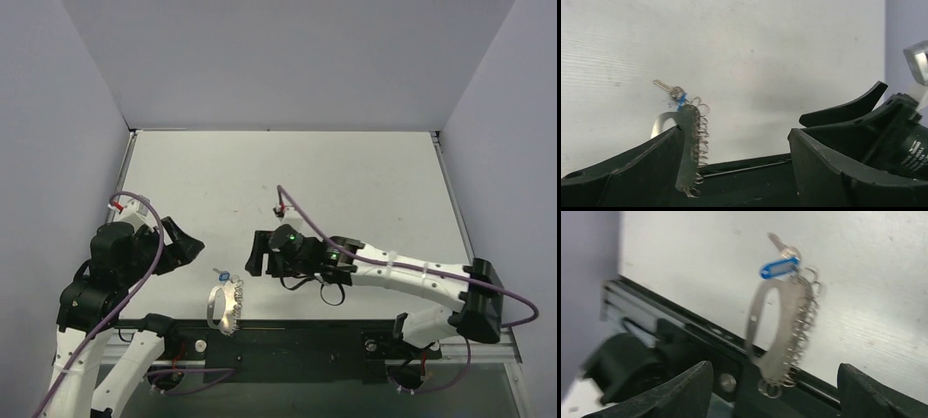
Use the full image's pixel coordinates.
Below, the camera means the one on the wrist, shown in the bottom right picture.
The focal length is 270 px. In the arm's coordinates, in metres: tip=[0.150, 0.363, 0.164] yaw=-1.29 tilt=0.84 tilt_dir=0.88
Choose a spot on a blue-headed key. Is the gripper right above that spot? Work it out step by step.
Blue-headed key: pixel (779, 268)
Spot straight below the gripper: (861, 322)
Error right in the picture ≈ -0.101 m
Error up in the picture ≈ 0.058 m
Picture right, in the arm's axes = (cos(yaw), sin(yaw)) = (cos(-1.29), sin(-1.29)) = (0.277, -0.961)
Picture up, in the arm's axes = (-sin(yaw), cos(yaw)) = (0.961, 0.277)
Move = error right × picture right + error up × picture up = -0.101 × (0.277, -0.961) + 0.058 × (0.961, 0.277) = (0.028, 0.113) m
Goal = tip + move = (0.150, 0.363) + (0.028, 0.113) = (0.178, 0.476) m
Distance to move = √(0.028² + 0.113²) = 0.116 m
Lined up (within 0.02 m)? 0.116 ≥ 0.02, so no
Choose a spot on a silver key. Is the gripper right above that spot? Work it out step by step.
Silver key: pixel (775, 242)
Spot straight below the gripper: (861, 322)
Error right in the picture ≈ -0.114 m
Error up in the picture ≈ 0.090 m
Picture right, in the arm's axes = (cos(yaw), sin(yaw)) = (cos(-1.29), sin(-1.29)) = (0.277, -0.961)
Picture up, in the arm's axes = (-sin(yaw), cos(yaw)) = (0.961, 0.277)
Move = error right × picture right + error up × picture up = -0.114 × (0.277, -0.961) + 0.090 × (0.961, 0.277) = (0.055, 0.134) m
Goal = tip + move = (0.150, 0.363) + (0.055, 0.134) = (0.205, 0.497) m
Distance to move = √(0.055² + 0.134²) = 0.145 m
Lined up (within 0.02 m)? 0.145 ≥ 0.02, so no
